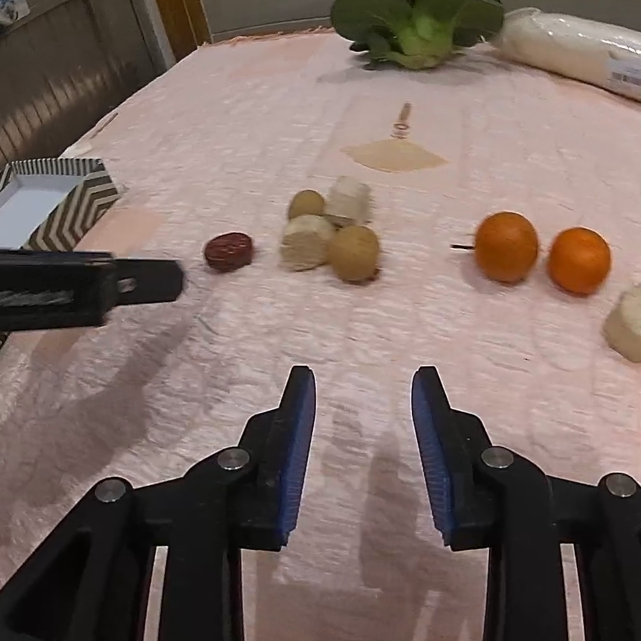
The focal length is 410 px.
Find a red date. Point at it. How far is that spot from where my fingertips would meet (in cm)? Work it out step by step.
Where the fingertips would meet: pixel (359, 388), depth ≈ 12.9 cm
Red date: pixel (228, 251), depth ≈ 21.9 cm
Ahead = object depth - fingertip depth = 21.9 - 12.9 = 9.0 cm
Right of the fingertips ≈ -7.1 cm
Down from the fingertips ≈ -4.9 cm
Total distance = √(ahead² + right² + down²) = √(9.0² + (-7.1)² + (-4.9)²) = 12.5 cm
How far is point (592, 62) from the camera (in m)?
0.307
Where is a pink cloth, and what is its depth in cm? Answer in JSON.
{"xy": [554, 175], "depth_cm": 24.9}
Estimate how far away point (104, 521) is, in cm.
5.5
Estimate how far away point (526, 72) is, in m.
0.363
